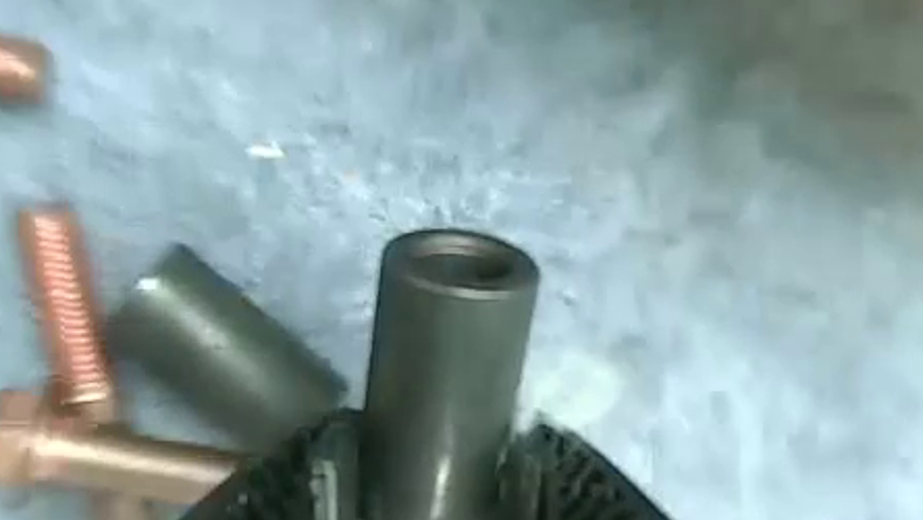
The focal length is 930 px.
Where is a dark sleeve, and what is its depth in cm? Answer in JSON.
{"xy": [445, 371], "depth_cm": 10.4}
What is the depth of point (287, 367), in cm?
13.9
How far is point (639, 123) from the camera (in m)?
0.14
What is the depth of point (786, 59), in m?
0.13
